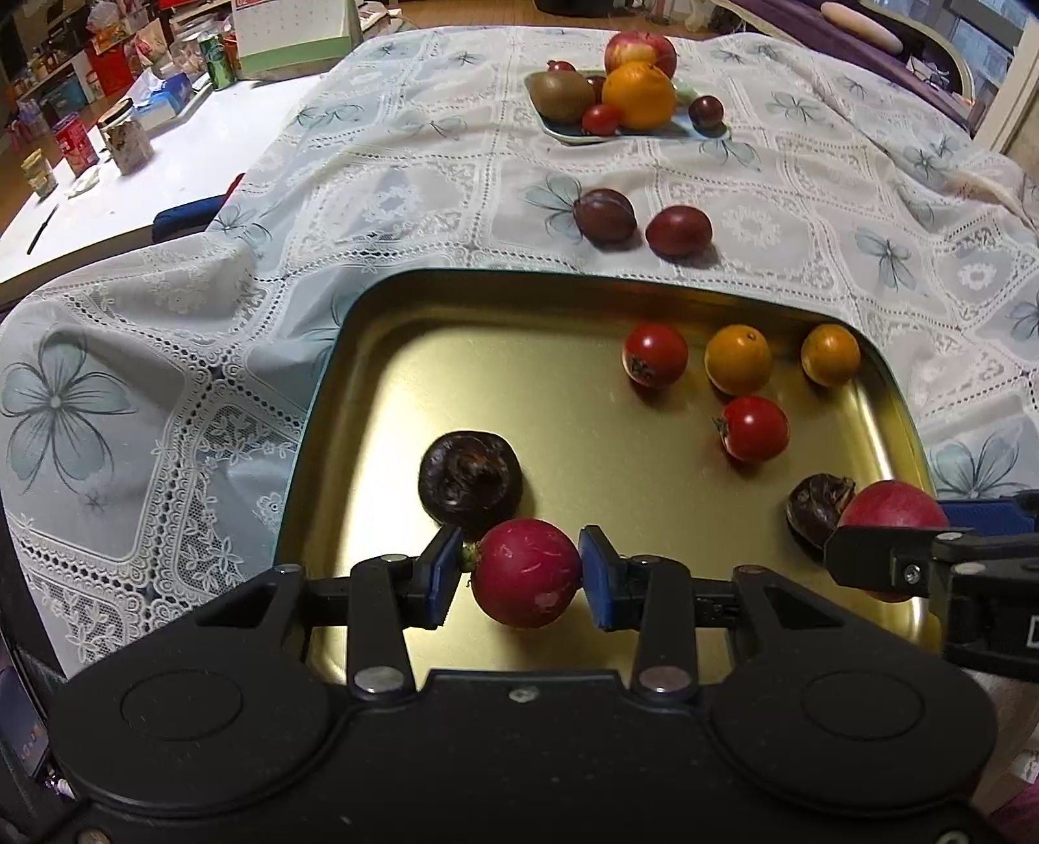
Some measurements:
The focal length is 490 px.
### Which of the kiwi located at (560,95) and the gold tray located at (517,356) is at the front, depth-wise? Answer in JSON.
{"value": "gold tray"}

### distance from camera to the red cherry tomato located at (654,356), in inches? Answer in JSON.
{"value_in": 9}

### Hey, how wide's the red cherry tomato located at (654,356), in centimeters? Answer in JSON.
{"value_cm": 3}

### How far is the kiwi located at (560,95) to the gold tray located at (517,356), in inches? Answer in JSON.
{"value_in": 11}

